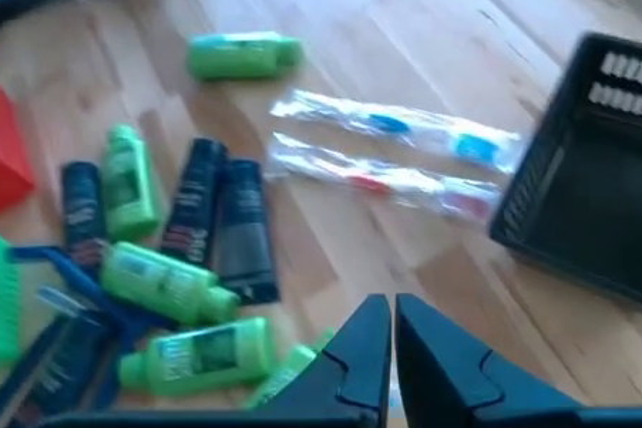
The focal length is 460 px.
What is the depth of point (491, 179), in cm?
31.7
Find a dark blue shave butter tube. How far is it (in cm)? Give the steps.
Position in the image: (245, 272)
Opposite edges: (229, 160), (251, 304)
Apparent span = √((251 − 229)² + (304 − 160)²) = 146 px
True span ≈ 10.5 cm
Distance = focal length × true span ÷ apparent span = 460 × 10.5 ÷ 146 = 33.1 cm
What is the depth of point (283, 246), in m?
0.328
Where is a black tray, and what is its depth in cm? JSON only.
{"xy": [627, 204], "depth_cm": 29.5}
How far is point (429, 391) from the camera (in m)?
0.075
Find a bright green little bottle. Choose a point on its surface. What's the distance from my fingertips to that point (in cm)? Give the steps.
Where the fingertips would meet: pixel (399, 308), depth ≈ 10.9 cm
Bright green little bottle: pixel (127, 172), depth ≈ 35.1 cm
Ahead = object depth − fingertip depth = 35.1 − 10.9 = 24.2 cm
Right of the fingertips ≈ -18.4 cm
Down from the fingertips ≈ -6.2 cm
Straight-line distance = √(ahead² + right² + down²) = √(24.2² + (-18.4)² + (-6.2)²) = 31.0 cm
